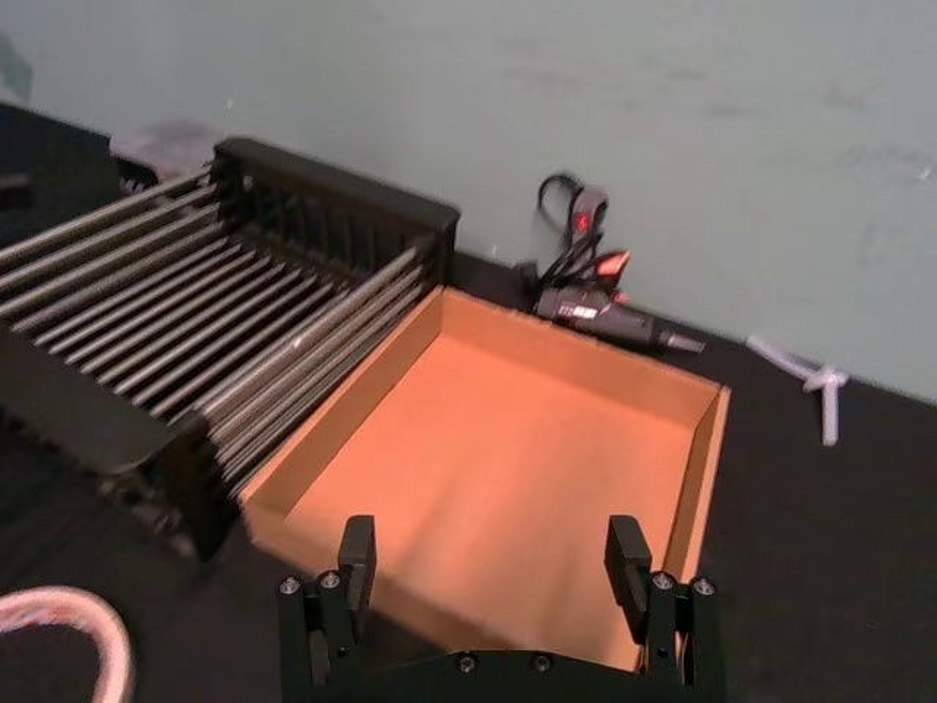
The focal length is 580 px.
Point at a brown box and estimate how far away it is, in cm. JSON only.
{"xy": [492, 432], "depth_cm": 36.0}
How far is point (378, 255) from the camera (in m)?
0.427
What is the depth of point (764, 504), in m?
0.335
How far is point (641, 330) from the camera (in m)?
0.418
